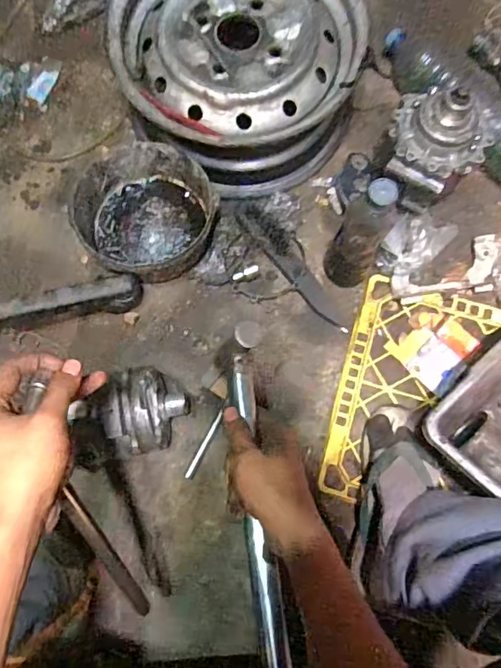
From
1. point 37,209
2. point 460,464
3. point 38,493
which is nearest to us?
point 38,493

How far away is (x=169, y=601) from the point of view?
2.211 ft

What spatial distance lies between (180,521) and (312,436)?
0.214 metres

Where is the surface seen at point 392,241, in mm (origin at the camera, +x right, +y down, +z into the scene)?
(205, -134, 742)

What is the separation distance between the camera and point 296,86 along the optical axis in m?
0.682

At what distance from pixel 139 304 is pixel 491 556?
53.5 cm

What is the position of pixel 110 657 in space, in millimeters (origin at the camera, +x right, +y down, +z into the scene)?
(-175, 403, 640)

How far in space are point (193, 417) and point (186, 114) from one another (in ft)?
1.349

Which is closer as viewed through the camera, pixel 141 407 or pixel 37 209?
pixel 141 407

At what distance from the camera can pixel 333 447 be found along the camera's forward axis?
0.709 meters

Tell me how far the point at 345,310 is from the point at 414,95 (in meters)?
0.304

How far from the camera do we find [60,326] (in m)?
0.739

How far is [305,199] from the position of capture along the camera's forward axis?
794mm

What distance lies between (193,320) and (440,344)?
0.359m

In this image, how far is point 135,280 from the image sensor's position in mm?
680

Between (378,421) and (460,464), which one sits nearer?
(460,464)

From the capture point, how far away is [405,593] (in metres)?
0.533

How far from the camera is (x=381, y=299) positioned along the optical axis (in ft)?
2.463

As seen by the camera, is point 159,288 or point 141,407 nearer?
point 141,407

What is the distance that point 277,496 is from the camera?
41.7 centimetres

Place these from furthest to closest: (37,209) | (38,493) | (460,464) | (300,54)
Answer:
(37,209), (300,54), (460,464), (38,493)

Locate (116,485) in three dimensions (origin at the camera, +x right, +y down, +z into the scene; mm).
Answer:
(-182, 207, 700)

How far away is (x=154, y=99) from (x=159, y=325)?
30.9 centimetres
